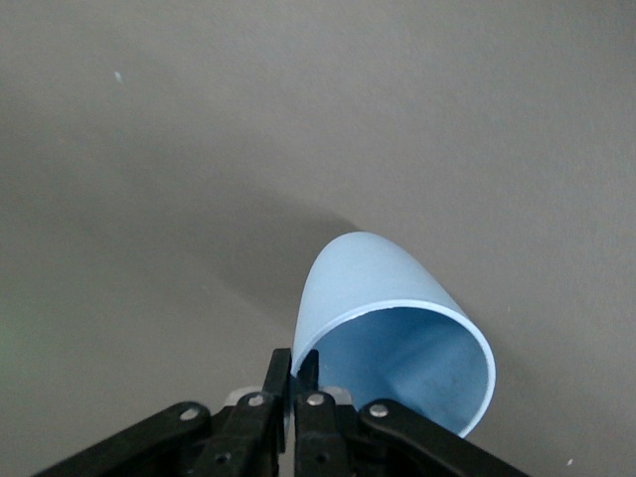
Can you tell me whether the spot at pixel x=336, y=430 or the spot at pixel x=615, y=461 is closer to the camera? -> The spot at pixel x=336, y=430
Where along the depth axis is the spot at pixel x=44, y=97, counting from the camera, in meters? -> About 0.317 m
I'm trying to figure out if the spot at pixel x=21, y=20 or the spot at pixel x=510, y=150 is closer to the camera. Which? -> The spot at pixel x=510, y=150
